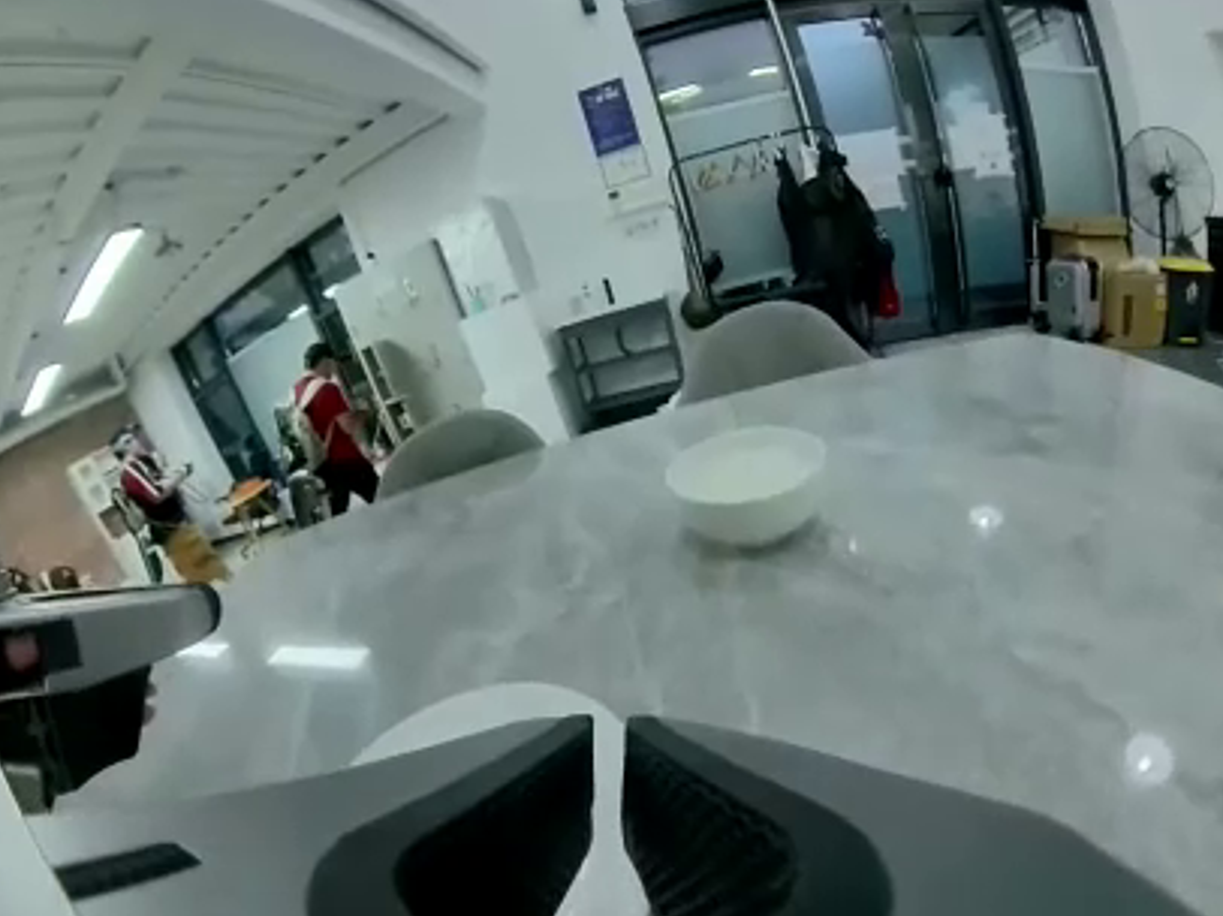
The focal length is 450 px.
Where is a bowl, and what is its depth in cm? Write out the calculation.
Pixel: (745, 483)
Edges: (667, 486), (820, 486)
Size in the image = 820 − 667 = 153 px
Real size ≈ 8.9 cm
Distance from the camera = focal length × real size ÷ size in the image = 450 × 8.9 ÷ 153 = 26.2 cm
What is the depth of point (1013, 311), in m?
2.607
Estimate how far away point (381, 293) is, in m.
2.725
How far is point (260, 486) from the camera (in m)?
3.316
